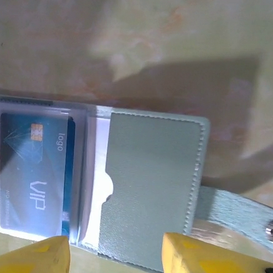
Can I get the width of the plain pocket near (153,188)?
53 millimeters.
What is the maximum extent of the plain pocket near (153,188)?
105 millimeters.
